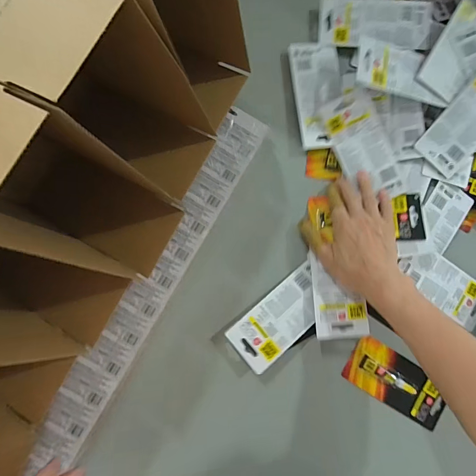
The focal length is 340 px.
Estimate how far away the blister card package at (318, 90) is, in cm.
49.4
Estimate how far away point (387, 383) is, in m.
0.478
